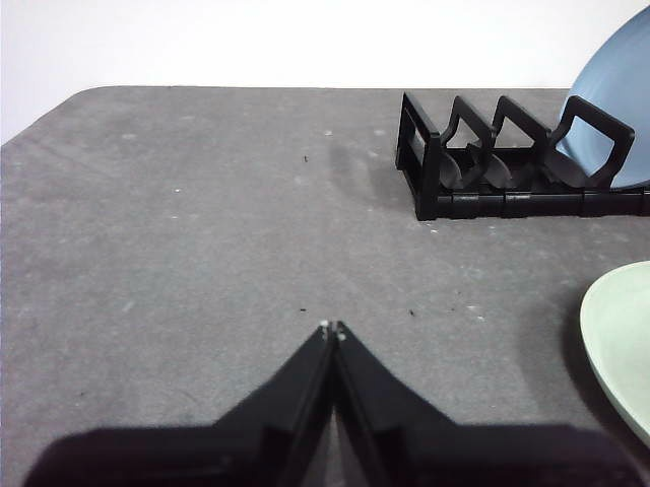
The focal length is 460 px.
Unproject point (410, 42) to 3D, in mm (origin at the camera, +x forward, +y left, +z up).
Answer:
(710, -120, 310)

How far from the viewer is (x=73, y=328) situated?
285 mm

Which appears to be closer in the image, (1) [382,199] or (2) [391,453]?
(2) [391,453]

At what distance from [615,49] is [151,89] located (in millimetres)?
612

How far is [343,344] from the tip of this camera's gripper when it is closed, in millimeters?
20

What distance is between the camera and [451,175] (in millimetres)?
429

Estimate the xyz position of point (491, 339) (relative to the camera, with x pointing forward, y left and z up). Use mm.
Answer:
(285, -98, -59)

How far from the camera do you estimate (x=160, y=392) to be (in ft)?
0.81

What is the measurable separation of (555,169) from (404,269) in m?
0.22

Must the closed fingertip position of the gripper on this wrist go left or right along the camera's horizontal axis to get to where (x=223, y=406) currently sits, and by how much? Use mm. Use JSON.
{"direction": "left", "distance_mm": 56}

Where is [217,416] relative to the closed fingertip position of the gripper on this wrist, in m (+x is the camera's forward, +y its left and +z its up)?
(0.103, 0.058, -0.061)

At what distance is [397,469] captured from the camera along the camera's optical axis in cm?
6.0

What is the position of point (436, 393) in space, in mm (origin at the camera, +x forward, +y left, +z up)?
(251, -56, -81)

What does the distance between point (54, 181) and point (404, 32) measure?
0.52 meters

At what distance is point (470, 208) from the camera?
0.40 m

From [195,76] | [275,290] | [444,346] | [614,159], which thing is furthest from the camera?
[195,76]

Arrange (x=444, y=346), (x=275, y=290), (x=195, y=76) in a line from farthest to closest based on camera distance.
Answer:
(x=195, y=76)
(x=275, y=290)
(x=444, y=346)

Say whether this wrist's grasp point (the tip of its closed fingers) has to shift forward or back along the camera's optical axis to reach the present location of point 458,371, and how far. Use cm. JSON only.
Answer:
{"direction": "forward", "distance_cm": 13.1}

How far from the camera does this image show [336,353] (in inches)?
4.28

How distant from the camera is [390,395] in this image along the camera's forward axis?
8.8 centimetres

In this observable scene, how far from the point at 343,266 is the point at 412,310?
65 millimetres

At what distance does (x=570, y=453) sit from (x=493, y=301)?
275 mm

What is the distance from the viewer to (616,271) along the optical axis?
0.30m

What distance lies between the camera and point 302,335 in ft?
0.93

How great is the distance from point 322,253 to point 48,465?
1.005 feet

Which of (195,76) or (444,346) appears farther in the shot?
(195,76)

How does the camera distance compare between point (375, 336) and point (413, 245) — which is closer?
point (375, 336)
